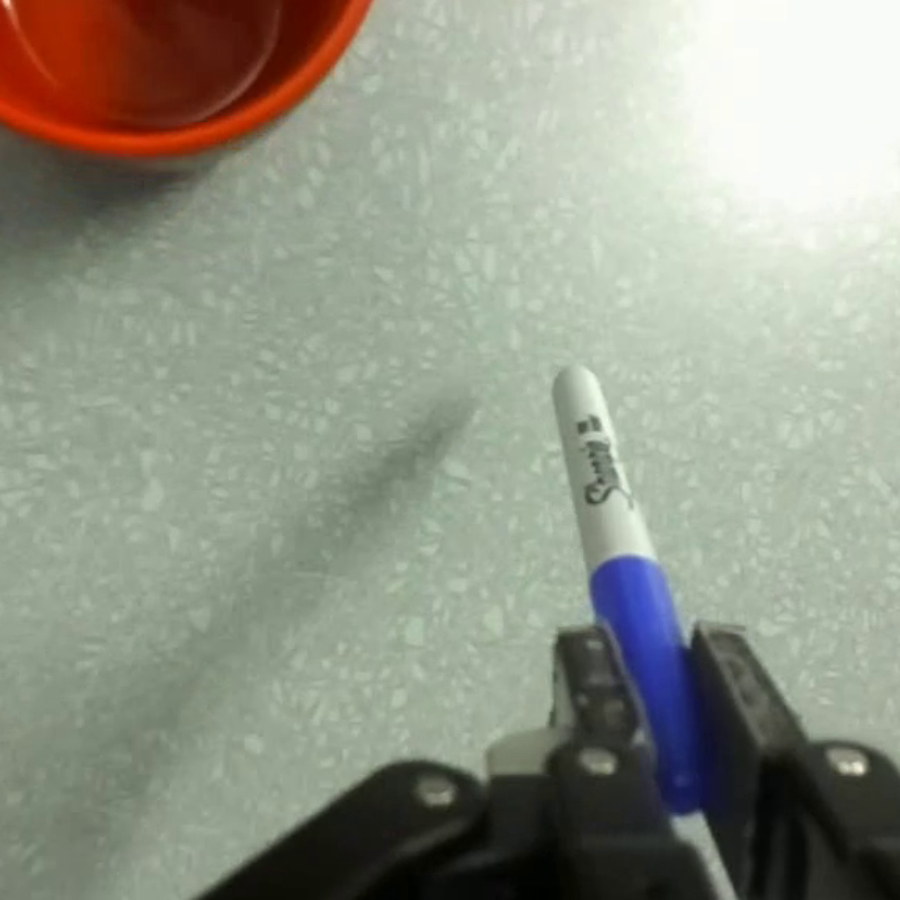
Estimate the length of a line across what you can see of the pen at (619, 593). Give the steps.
Actual span ≈ 1.2 cm
Edge pixels: (592, 603), (665, 578)
Span in the image = sqrt((665 - 592)^2 + (603 - 578)^2) = 77 px
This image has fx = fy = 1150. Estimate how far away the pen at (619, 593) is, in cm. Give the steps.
Depth = focal length * actual span / span in the image = 1150 * 1.2 / 77 = 17.9 cm
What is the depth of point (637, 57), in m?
0.28
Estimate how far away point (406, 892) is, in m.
0.11
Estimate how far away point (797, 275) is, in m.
0.30
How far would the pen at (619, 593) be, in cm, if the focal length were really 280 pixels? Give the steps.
Depth = focal length * actual span / span in the image = 280 * 1.2 / 77 = 4.4 cm
